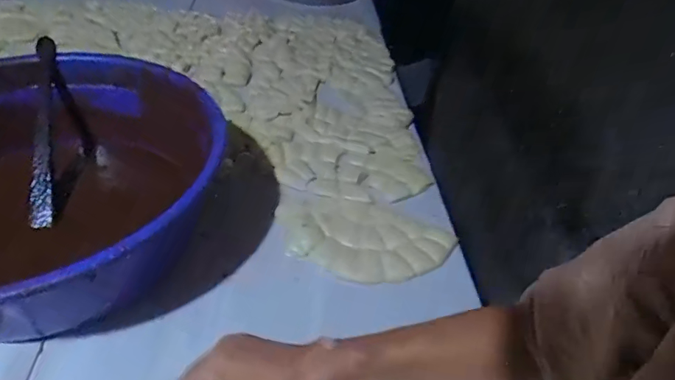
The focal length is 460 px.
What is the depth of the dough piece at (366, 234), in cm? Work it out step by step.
Endpoints: (275, 211), (448, 255)
Real size ≈ 24.7 cm
Apparent size = √((448 − 275)² + (255 − 211)²) = 179 px
Depth = focal length × real size / apparent size = 460 × 24.7 / 179 = 63.5 cm
